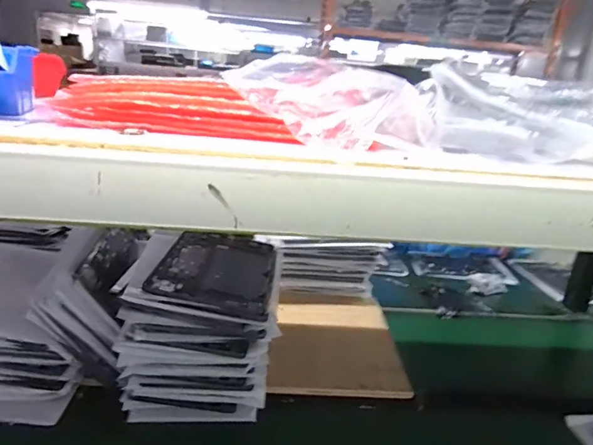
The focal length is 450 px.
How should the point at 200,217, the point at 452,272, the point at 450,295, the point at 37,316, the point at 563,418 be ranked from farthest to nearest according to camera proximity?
the point at 452,272 → the point at 450,295 → the point at 563,418 → the point at 37,316 → the point at 200,217

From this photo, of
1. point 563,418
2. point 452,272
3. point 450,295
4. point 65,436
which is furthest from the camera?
point 452,272

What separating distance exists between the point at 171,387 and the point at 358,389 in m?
0.303

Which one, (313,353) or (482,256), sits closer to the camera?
(313,353)

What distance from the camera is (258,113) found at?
0.415m

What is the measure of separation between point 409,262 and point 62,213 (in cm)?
114.3

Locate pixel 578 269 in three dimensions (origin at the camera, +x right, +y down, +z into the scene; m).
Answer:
(0.675, 0.112, 1.068)

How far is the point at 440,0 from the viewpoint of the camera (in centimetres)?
254.0

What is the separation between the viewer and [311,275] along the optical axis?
3.491ft

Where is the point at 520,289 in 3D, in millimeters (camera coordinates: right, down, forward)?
(612, 184, 1219)

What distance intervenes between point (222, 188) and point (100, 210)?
88 millimetres

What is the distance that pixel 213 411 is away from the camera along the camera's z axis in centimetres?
68.5

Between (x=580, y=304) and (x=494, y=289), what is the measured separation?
0.195 metres

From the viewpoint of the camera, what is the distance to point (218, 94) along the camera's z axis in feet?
1.501

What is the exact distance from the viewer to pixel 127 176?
319 millimetres

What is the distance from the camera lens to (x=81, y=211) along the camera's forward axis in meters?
0.317

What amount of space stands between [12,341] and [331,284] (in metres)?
0.645

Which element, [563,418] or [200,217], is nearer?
[200,217]

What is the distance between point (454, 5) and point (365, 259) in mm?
2133

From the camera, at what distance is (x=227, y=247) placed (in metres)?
0.780

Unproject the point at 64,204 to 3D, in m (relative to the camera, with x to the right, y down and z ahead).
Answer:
(-0.164, -0.013, 0.315)

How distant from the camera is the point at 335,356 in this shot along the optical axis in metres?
0.845

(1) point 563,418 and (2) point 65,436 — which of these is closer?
(1) point 563,418
